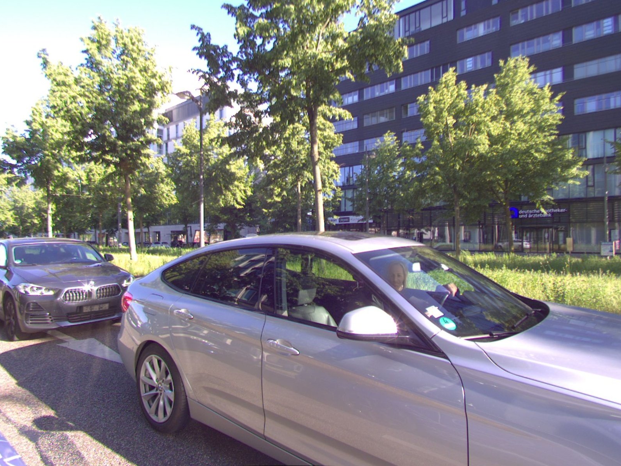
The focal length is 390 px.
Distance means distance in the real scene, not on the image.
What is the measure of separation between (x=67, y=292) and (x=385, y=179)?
2893 cm

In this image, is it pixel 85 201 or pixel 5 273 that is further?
pixel 85 201

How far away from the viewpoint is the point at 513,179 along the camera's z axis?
87.8 ft

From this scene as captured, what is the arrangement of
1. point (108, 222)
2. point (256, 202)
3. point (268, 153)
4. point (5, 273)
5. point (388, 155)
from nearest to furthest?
point (5, 273)
point (268, 153)
point (388, 155)
point (256, 202)
point (108, 222)

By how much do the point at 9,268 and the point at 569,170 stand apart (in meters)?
32.9

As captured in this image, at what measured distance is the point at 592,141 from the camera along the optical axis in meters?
36.7

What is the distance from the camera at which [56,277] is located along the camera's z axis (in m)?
5.42

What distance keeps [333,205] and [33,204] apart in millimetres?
44939

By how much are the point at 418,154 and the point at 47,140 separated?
19.9 metres

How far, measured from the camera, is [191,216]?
5045 cm

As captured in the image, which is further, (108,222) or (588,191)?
(108,222)

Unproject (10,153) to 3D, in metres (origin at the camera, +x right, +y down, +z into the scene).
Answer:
(-16.72, -4.29, 20.63)

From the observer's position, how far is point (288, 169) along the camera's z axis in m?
23.8

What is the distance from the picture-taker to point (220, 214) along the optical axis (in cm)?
4482

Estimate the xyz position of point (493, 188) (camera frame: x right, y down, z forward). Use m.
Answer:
(13.75, -3.29, 30.14)

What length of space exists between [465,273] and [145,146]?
15123 mm

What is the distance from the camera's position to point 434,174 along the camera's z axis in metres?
19.1

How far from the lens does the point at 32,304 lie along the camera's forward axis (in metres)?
5.25

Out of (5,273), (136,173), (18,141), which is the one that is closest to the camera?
(5,273)

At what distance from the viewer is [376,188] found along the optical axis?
109 ft

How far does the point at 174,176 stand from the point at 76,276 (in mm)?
27778

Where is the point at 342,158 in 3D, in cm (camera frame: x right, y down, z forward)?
(420, -980, 5253)

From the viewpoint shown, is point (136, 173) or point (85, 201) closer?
point (136, 173)
